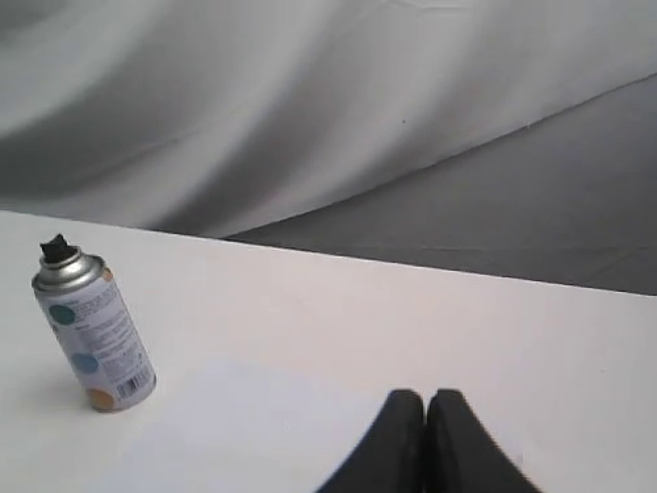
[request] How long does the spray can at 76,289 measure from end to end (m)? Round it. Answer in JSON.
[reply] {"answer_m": 0.16}
